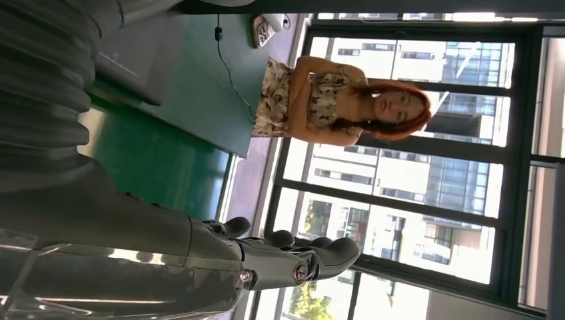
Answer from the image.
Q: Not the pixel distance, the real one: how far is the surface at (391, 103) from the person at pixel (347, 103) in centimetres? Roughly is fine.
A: 16 centimetres.
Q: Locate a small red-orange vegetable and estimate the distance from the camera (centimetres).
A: Not in view.
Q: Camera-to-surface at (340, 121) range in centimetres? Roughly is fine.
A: 113 centimetres.
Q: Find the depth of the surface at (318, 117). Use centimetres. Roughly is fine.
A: 114 centimetres.
